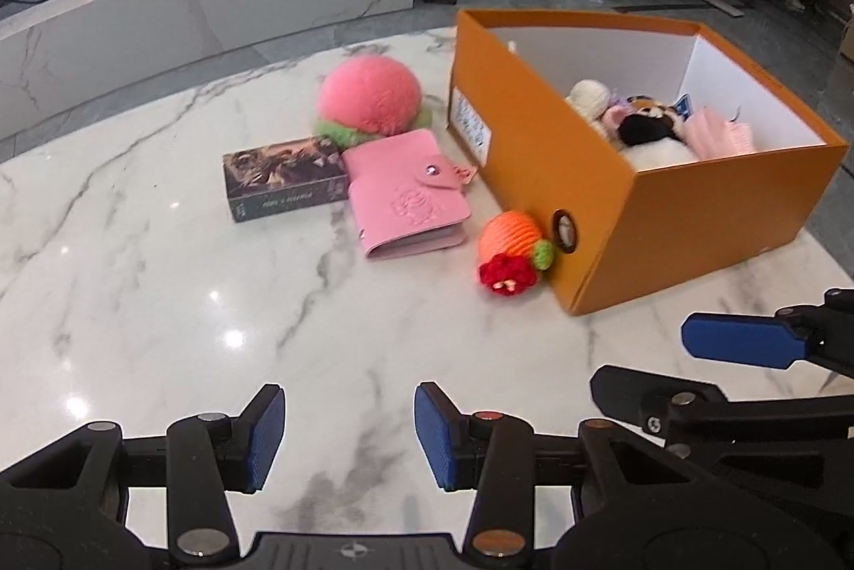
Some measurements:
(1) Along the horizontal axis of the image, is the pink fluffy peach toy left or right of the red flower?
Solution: left
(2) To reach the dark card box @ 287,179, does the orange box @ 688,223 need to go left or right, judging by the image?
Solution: left
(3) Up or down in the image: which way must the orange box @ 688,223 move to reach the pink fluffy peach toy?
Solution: up
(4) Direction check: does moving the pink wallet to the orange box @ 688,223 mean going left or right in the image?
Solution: right
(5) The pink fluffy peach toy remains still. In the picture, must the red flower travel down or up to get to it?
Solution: up
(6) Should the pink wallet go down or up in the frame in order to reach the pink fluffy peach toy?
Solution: up
